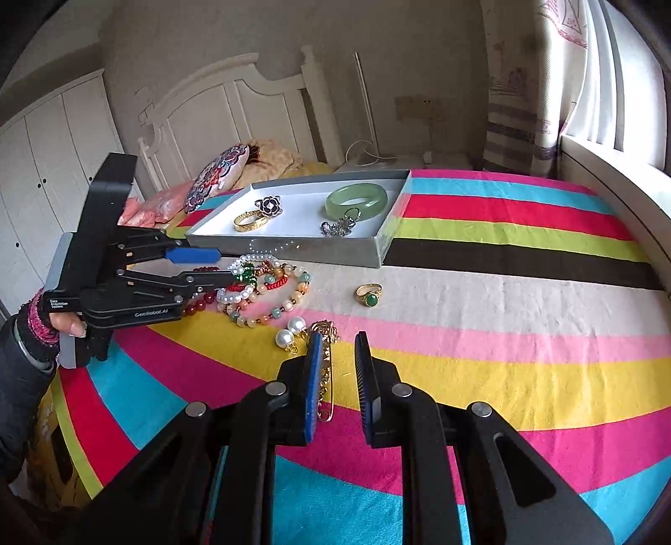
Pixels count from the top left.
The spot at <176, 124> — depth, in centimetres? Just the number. 115.9
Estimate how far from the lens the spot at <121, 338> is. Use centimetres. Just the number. 23.5
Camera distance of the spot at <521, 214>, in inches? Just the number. 9.7
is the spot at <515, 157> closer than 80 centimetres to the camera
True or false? True.
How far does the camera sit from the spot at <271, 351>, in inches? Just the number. 7.2
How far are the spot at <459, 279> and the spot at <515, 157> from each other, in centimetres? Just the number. 61.3
